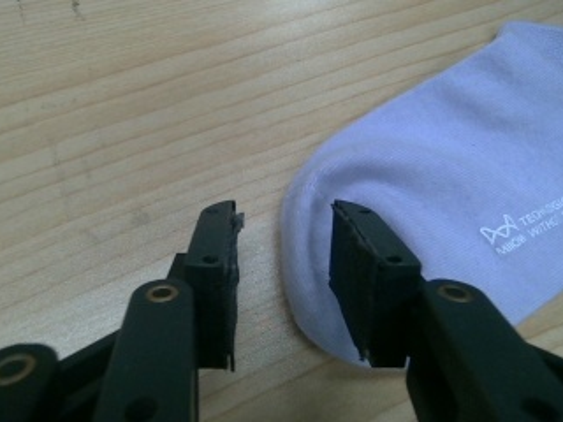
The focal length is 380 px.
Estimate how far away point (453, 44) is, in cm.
16.0
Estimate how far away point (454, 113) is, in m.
0.14
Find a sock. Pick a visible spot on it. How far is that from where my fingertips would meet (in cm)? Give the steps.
Where the fingertips would meet: pixel (261, 194), depth: about 10.8 cm
Sock: pixel (479, 160), depth: about 13.1 cm
Forward = object depth - fingertip depth = 13.1 - 10.8 = 2.3 cm
Right of the fingertips: about 7.6 cm
Down from the fingertips: about -1.3 cm
Total distance = sqrt(forward^2 + right^2 + down^2) = sqrt(2.3^2 + 7.6^2 + (-1.3)^2) = 8.0 cm
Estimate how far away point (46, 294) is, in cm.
11.1
